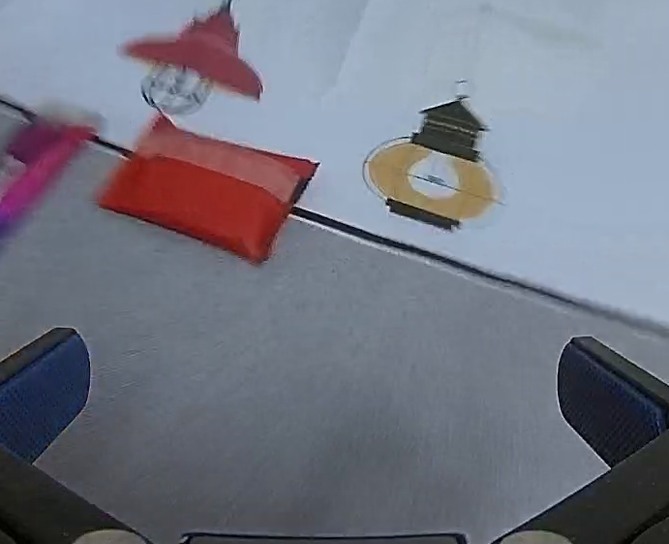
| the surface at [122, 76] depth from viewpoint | 14.3 in |
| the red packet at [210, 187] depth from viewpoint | 12.6 in |
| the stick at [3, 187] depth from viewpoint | 12.1 in |
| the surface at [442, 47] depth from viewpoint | 14.9 in |
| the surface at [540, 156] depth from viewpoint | 14.1 in |
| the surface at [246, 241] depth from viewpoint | 12.0 in |
